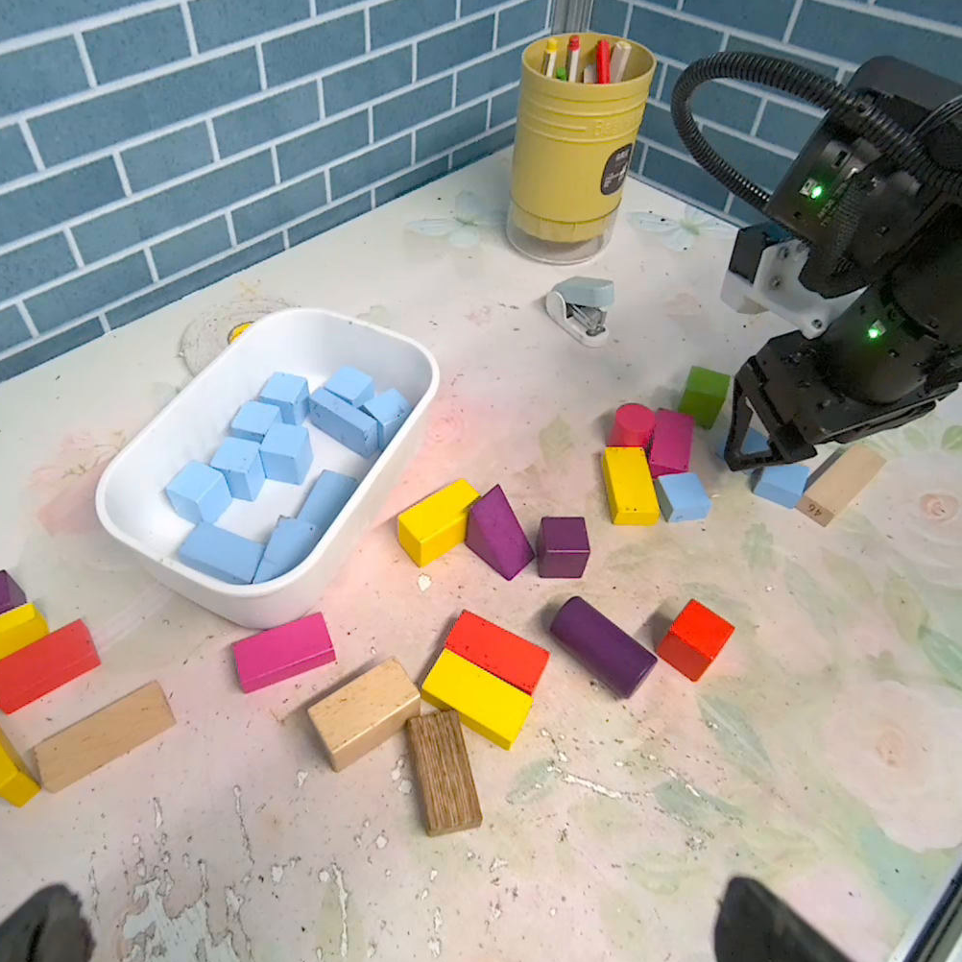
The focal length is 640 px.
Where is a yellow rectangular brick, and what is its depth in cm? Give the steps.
Location: (490, 704)
Edges: (429, 671), (523, 726)
Size in pixels = sqrt((523 - 429)^2 + (726 - 671)^2) = 109 px
Physical size: about 6.0 cm
Distance = focal length * physical size / size in pixels = 640 * 6.0 / 109 = 35.2 cm
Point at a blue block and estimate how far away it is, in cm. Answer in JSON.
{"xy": [196, 492], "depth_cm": 44.7}
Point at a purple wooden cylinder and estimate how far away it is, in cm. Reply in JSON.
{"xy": [618, 660], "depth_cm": 37.4}
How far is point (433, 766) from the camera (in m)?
0.353
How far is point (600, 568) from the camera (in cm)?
44.1
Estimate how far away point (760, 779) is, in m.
0.360
